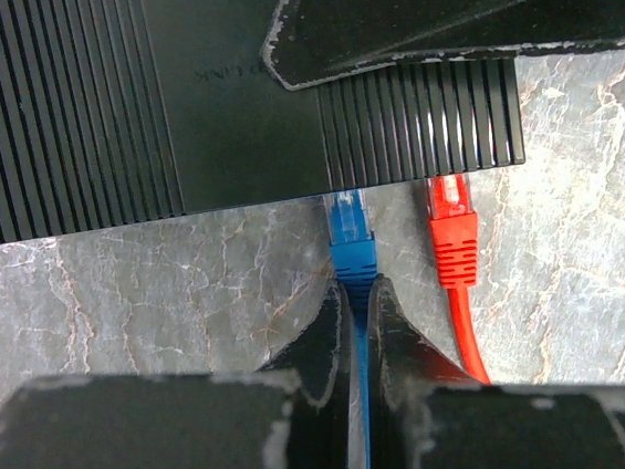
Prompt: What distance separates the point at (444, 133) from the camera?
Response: approximately 11.7 centimetres

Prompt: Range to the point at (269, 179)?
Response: approximately 12.3 centimetres

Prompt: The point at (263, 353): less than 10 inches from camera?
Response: yes

